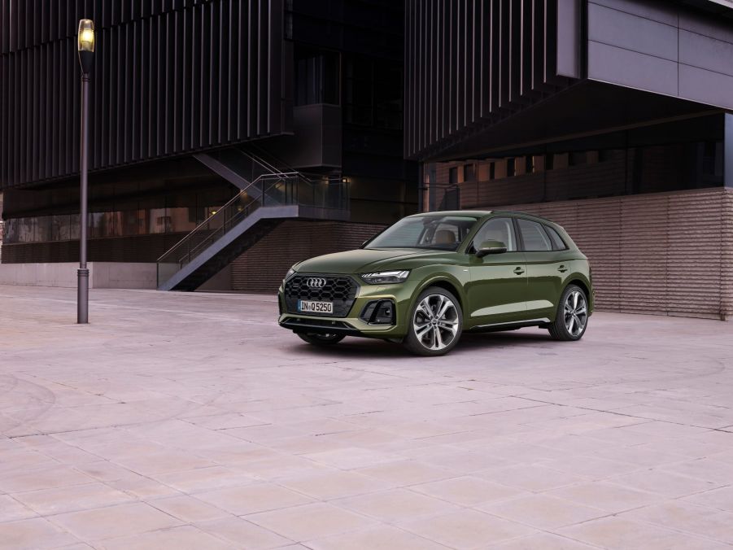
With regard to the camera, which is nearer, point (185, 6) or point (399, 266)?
point (399, 266)

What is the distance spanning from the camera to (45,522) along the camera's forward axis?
13.1ft

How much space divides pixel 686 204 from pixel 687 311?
7.39ft

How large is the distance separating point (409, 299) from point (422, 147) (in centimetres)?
1566

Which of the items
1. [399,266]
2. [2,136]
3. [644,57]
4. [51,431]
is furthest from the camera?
[2,136]

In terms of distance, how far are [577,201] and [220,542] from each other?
63.9 feet

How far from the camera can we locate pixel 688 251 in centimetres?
1973

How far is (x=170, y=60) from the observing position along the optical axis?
36503 mm

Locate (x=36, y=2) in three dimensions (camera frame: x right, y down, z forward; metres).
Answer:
(-15.34, -12.68, 43.57)

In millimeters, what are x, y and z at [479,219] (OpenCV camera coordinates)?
(1403, -692, 11640)

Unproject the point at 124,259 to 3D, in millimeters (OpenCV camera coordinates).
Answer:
(-11077, -690, 43005)

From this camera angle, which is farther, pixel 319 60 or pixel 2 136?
pixel 2 136

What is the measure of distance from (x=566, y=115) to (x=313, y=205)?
36.3ft

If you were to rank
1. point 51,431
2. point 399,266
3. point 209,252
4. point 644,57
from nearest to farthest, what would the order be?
point 51,431
point 399,266
point 644,57
point 209,252

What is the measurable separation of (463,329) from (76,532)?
24.6 ft

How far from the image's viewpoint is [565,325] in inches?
502

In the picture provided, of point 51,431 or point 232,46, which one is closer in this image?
point 51,431

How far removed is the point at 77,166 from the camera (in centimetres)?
4085

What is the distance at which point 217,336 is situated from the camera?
13220mm

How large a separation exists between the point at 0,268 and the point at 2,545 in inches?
1583

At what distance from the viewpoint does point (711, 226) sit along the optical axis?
19.1 metres

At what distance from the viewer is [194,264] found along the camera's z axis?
31549 millimetres

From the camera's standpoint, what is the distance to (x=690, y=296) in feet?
64.9
